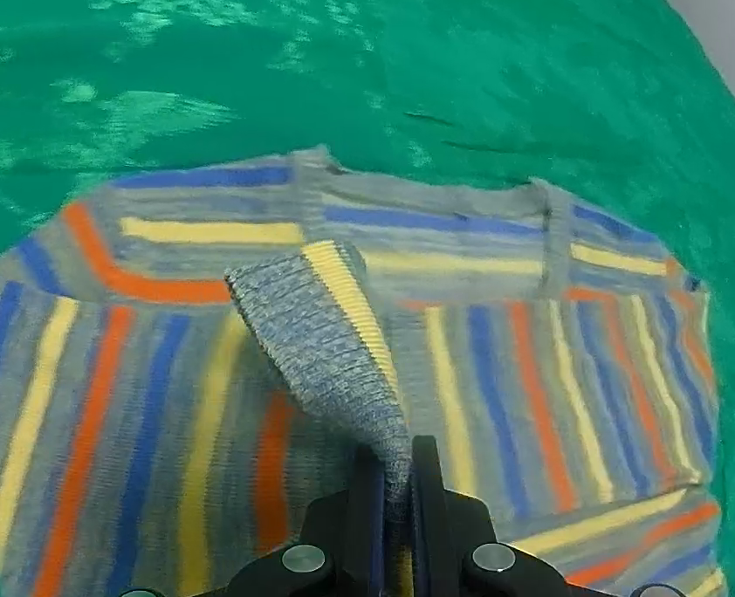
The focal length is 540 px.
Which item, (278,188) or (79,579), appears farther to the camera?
(278,188)

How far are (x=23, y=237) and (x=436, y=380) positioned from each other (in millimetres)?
210

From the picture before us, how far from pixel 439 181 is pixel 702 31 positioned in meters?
1.496

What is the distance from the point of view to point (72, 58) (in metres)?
0.249

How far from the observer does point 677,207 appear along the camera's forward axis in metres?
0.403

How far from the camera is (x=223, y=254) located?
0.243 meters

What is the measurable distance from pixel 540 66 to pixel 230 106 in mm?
268

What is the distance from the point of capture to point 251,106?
281mm

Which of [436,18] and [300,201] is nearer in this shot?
[300,201]

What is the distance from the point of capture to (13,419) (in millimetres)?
181

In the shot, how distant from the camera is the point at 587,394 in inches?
11.38

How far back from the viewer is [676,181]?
0.418 metres

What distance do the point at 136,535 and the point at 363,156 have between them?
222mm

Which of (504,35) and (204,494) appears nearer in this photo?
(204,494)

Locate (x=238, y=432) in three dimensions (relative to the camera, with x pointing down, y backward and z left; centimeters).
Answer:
(5.5, -21.6, 5.4)

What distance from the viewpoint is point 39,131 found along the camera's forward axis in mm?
230

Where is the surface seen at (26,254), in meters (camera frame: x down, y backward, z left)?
(-0.021, -0.208, 0.154)

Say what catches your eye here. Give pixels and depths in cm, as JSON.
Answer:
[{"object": "green bedspread", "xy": [135, 24], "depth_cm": 27.4}, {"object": "striped knit sweater", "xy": [119, 397], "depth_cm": 20.3}]
